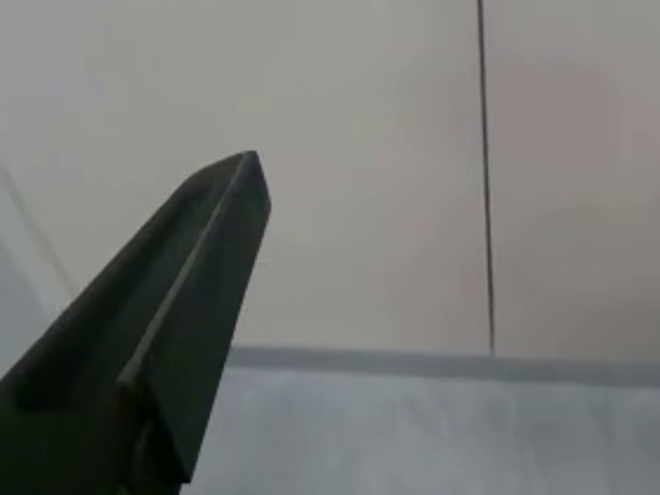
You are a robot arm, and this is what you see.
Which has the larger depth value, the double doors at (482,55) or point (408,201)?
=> point (408,201)
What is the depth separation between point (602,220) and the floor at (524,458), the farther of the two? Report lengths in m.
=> 0.216 m
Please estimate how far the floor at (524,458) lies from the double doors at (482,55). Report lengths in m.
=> 0.489 m
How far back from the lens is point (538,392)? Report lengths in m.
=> 0.885 m
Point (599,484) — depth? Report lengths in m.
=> 0.785 m
